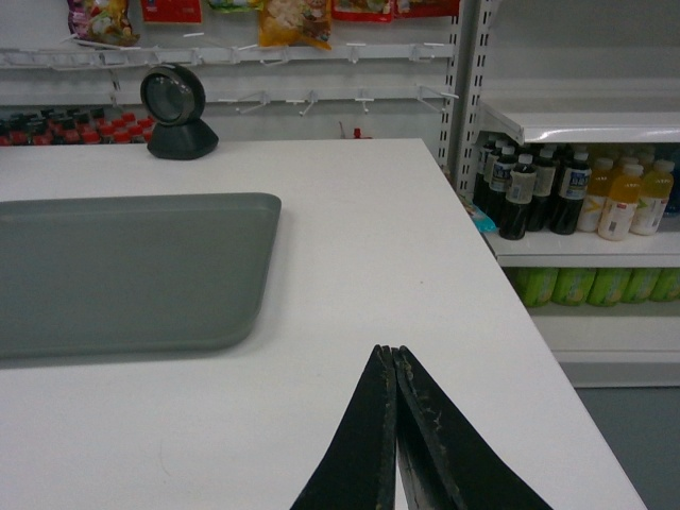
The camera sees the spot at (131, 468) at a depth of 22.6 cm.
Measured in 3D, the distance from the spot at (338, 107) to the spot at (597, 208) is 74.1 cm.
The vector from the spot at (36, 391) to the spot at (439, 423) has a length of 30.0 cm.
Along the camera's viewing axis, the spot at (439, 423) is 7.4 cm out.
